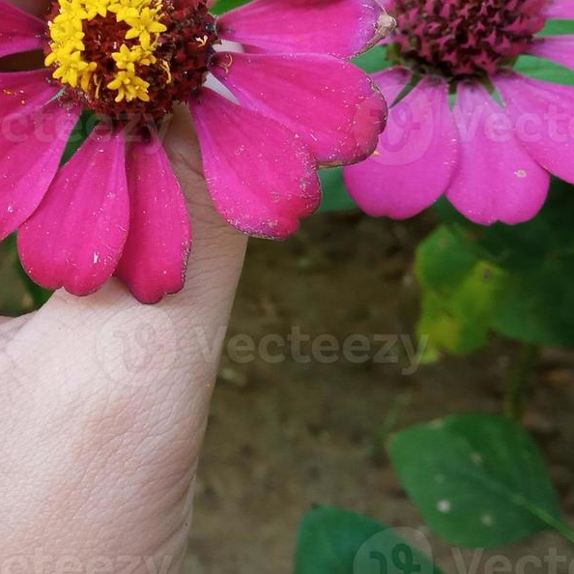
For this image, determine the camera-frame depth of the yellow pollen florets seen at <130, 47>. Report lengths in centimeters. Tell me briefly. 16.0 cm.
